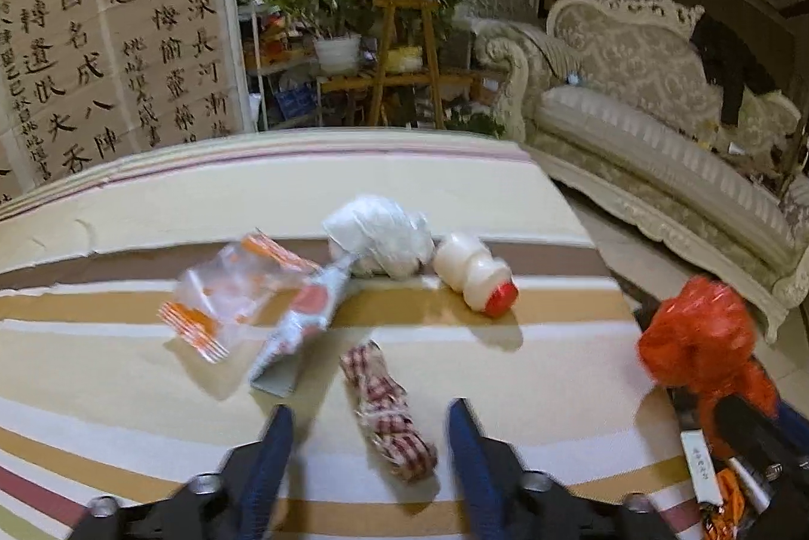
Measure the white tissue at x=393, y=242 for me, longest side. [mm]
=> 51 millimeters
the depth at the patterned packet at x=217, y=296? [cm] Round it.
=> 15 centimeters
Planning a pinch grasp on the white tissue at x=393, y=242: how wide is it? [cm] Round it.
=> 4 centimeters
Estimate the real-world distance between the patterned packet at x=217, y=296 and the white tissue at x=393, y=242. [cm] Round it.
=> 8 centimeters
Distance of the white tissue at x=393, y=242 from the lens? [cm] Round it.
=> 16 centimeters
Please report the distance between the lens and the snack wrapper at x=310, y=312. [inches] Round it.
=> 6 inches
